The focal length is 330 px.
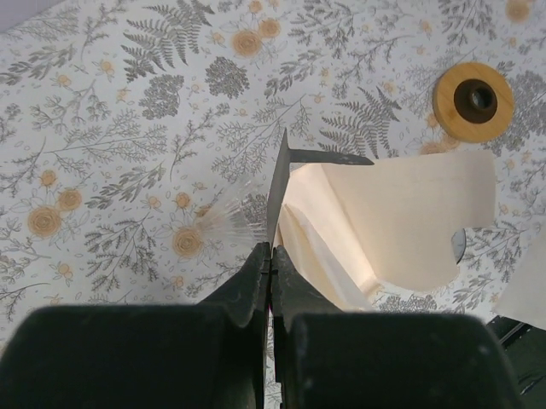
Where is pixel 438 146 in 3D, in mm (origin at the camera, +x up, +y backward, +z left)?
(90, -483, -240)

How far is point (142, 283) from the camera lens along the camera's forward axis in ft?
1.39

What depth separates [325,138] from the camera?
1.530 ft

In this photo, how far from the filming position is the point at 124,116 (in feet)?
1.45

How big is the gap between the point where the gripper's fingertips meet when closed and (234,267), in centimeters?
29.9

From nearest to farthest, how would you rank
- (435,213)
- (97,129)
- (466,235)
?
(435,213), (97,129), (466,235)

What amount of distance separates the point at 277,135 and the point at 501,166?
33.7cm

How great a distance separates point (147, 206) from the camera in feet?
1.42

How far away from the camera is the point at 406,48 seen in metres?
0.49

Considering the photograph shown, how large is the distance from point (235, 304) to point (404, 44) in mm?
532

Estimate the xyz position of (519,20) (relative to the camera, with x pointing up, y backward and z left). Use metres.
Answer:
(0.293, -0.515, -0.382)

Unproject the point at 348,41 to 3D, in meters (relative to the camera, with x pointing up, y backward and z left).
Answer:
(0.244, -0.483, -0.109)

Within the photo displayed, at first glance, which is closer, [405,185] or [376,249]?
[405,185]

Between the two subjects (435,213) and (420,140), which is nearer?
(435,213)

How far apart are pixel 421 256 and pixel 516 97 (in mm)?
448

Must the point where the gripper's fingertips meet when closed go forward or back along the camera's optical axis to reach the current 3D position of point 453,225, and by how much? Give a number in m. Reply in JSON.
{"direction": "forward", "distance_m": 0.040}

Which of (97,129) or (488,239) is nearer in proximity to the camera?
(97,129)

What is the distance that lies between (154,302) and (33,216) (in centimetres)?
18.9

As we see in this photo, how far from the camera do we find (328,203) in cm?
24.5

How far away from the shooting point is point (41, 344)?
3.1 centimetres

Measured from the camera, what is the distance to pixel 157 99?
44.8cm

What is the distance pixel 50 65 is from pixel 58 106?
0.191ft

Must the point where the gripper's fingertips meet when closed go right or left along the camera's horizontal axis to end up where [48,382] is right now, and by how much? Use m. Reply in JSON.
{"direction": "left", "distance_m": 0.018}

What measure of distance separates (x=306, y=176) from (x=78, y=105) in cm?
36.1

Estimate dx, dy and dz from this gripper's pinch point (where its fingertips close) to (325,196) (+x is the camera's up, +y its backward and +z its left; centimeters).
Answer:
(2.8, -9.6, -4.0)

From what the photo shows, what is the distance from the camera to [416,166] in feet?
0.64

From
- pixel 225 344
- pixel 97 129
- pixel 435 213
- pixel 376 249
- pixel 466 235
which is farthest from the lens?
pixel 466 235
